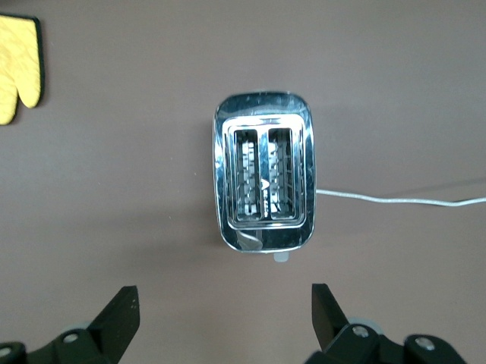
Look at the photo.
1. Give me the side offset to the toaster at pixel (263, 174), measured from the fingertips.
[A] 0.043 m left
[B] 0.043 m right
[B] 0.043 m right
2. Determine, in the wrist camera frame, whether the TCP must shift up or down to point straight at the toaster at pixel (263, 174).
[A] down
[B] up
[B] up
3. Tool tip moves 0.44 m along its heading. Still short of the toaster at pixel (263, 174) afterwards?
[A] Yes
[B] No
[B] No
